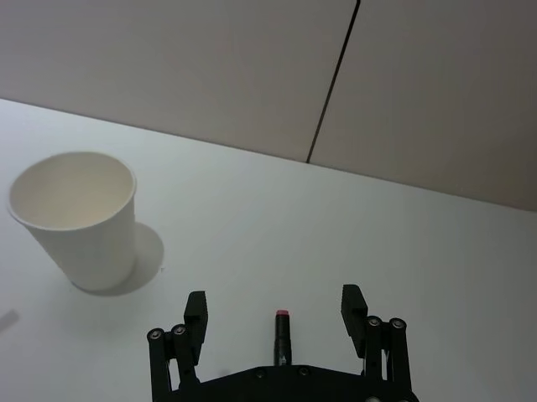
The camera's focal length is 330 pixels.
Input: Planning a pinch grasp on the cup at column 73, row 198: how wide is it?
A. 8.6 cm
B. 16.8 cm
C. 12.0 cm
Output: C
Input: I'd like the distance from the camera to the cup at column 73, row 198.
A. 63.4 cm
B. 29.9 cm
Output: B
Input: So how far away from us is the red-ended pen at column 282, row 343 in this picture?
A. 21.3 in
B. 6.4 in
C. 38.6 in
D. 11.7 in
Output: D
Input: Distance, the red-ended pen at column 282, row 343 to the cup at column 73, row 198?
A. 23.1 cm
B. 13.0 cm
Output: A
